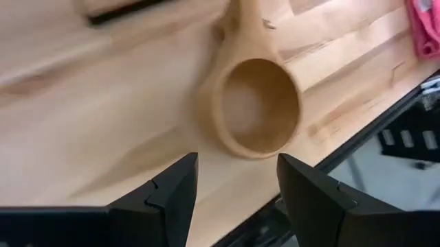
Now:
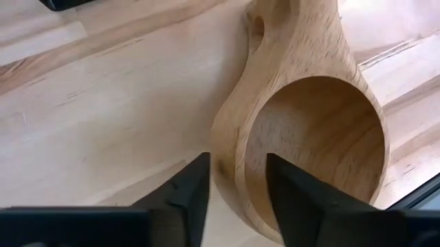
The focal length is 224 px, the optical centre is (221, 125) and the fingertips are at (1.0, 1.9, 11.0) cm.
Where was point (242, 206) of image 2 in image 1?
[223, 144]
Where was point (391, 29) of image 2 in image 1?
[312, 34]
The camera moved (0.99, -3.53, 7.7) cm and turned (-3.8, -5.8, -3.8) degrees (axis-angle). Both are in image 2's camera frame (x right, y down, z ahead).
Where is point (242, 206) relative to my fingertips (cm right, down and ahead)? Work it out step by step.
Match in image 1: (223, 144)
Lens distortion: small
With the camera's turn undone = (223, 144) rotated by (3.8, 5.8, 3.8) degrees = (245, 130)
Parallax in y = 130 - 206 = -76 px
Pixels from centre = 130 - 125 = 5 px
Depth = (focal length * move down - pixels from centre * move ahead) / parallax = (224 * (-3.53) - 5 * 7.7) / (-76) = (-790.72 - 38.5) / (-76) = -829.22 / (-76) = 10.9 cm
Right of the camera = (x - centre x) * depth / focal length = (242 - 221) * 10.9 / 224 = 1.0 cm
Down from the camera = (y - centre y) * depth / focal length = (206 - 125) * 10.9 / 224 = 3.9 cm
From the fingertips = (right, down, depth) - fingertips = (1.0, 3.9, 10.9) - (1.0, 1.9, 11.0) = (0.0, 2.0, -0.1) cm
Between the fingers? no
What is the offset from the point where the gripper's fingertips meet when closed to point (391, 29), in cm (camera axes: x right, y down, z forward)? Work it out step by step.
Match in image 1: (312, 34)
Lens distortion: small
With the camera's turn undone = (312, 34) rotated by (3.8, 5.8, 3.8) degrees = (350, 19)
Parallax in x = 350 - 391 = -41 px
Pixels from centre = 350 - 221 = 129 px
Depth = (focal length * move right - pixels from centre * move ahead) / parallax = (224 * 0.99 - 129 * 7.7) / (-41) = (221.76 - 993.3) / (-41) = -771.54 / (-41) = 18.8 cm
Right of the camera: about 14.5 cm
Down from the camera: about -8.2 cm
From the fingertips = (right, down, depth) - fingertips = (14.5, -8.2, 18.8) - (1.0, 1.9, 11.0) = (13.5, -10.1, 7.8) cm
Between the fingers? no
